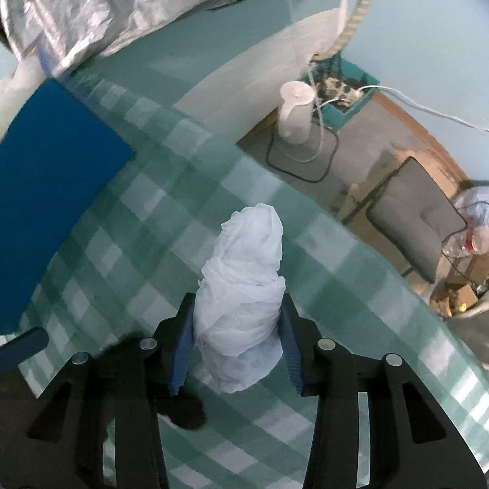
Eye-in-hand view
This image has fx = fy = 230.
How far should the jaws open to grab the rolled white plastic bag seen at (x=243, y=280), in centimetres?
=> 4.1 cm
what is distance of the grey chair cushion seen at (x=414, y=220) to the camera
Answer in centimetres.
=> 53.5 cm
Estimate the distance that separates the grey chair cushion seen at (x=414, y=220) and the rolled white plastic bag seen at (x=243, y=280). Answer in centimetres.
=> 67.4 cm
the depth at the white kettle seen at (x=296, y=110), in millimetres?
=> 674 mm
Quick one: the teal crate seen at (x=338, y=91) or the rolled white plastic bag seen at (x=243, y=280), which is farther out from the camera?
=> the teal crate
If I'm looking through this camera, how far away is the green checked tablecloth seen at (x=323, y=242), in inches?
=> 5.7 in
